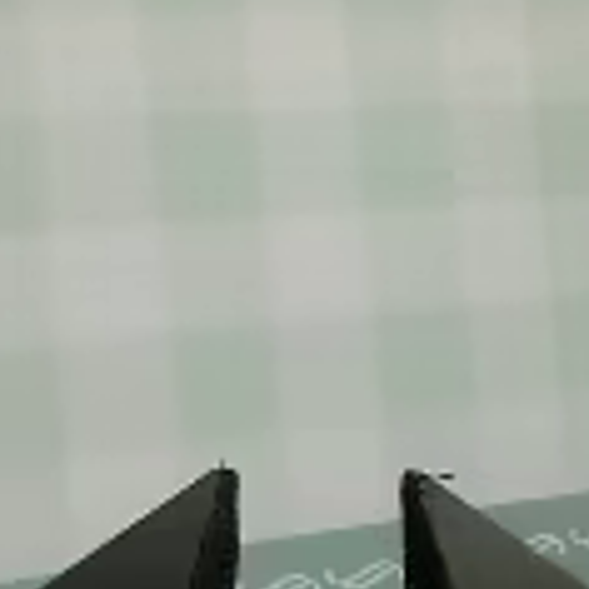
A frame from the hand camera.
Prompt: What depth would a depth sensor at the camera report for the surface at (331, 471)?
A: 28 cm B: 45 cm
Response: B

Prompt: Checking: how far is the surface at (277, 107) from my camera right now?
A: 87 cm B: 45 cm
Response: B

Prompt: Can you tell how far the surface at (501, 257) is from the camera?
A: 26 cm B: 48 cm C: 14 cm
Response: B

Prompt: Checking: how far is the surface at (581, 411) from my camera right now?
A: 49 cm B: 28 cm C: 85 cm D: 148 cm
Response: A

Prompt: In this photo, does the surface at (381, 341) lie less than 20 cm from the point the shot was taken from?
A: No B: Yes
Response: A

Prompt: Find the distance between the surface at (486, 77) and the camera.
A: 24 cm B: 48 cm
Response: B

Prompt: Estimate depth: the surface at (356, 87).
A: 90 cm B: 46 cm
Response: B

